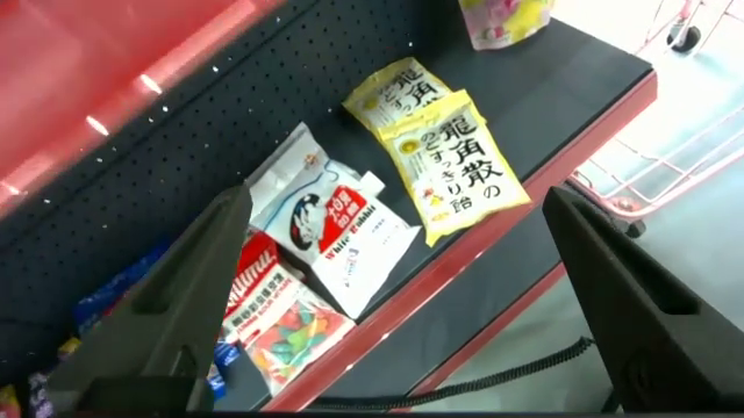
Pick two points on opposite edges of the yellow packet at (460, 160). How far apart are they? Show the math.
True size ≈ 12.3 cm
Edge pixels: (406, 185), (495, 145)
Size in pixels = √((495 − 406)² + (185 − 145)²) = 98 px
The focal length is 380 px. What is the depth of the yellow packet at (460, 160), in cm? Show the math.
Depth = focal length × true size ÷ size in pixels = 380 × 12.3 ÷ 98 = 47.7 cm
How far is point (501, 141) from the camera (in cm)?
50.8
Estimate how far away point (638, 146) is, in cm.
99.5
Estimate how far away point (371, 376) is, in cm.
81.9
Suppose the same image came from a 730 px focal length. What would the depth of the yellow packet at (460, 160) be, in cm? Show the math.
Depth = focal length × true size ÷ size in pixels = 730 × 12.3 ÷ 98 = 91.6 cm
